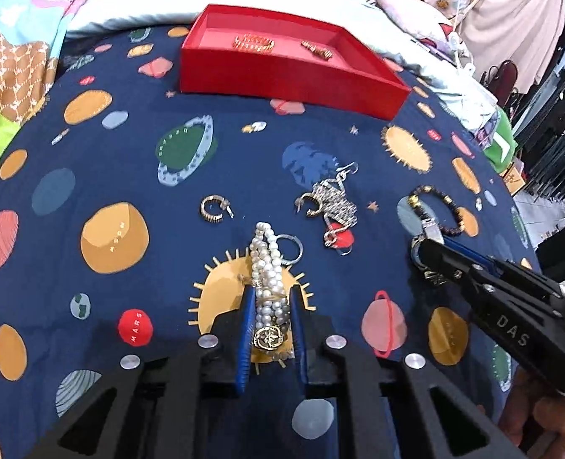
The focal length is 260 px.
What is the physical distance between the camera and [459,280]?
0.13 m

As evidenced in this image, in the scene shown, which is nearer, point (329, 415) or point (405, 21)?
point (329, 415)

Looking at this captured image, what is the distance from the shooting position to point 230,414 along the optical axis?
0.336 ft

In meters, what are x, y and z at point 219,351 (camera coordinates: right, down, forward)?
(-0.019, 0.038, 0.073)

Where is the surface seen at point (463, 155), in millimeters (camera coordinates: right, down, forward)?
(272, -108, 306)

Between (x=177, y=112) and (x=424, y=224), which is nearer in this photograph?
(x=424, y=224)

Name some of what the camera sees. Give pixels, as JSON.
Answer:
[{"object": "pearl bracelet", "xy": [268, 271]}]

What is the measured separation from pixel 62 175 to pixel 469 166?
0.47m

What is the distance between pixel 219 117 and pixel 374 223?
0.511ft

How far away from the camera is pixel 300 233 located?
6.56 inches

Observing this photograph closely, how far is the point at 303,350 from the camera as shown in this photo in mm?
76

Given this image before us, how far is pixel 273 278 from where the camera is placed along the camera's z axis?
0.411 ft

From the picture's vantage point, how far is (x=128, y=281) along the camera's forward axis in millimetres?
122

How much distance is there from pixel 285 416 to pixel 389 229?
0.15 m

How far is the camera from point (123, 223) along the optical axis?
0.451ft

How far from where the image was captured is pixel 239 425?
0.10 m

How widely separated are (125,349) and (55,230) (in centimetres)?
9.2

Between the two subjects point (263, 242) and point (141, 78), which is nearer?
point (263, 242)
